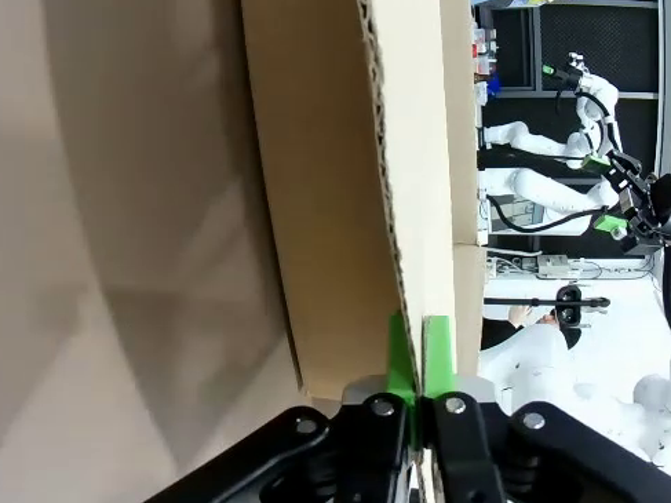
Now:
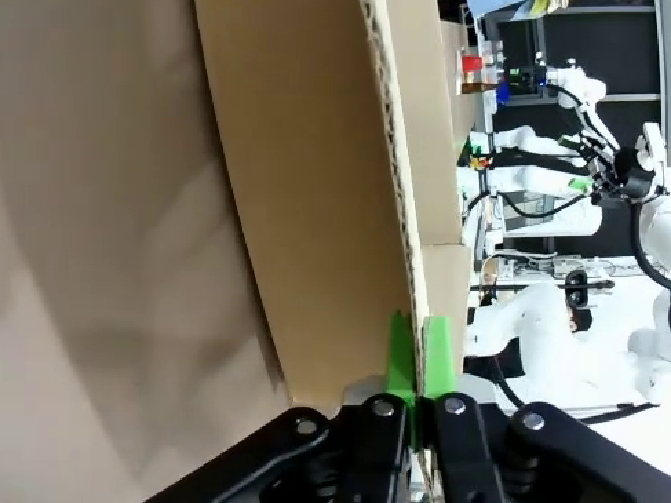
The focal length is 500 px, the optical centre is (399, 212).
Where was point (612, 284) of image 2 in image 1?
[607, 302]
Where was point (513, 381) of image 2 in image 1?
hidden
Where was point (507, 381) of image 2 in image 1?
hidden
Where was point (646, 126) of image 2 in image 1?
out of view
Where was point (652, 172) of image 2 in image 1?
out of view
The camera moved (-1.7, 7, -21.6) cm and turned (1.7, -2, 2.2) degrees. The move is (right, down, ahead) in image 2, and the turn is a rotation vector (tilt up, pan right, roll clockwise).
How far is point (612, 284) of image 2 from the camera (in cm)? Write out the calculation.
In image 1: (607, 302)
Lens distortion: too large to triangulate
Estimated depth ≈ 207.2 cm
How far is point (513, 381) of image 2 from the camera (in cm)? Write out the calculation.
In image 1: hidden, so can't triangulate
Estimated depth ≈ 103.5 cm
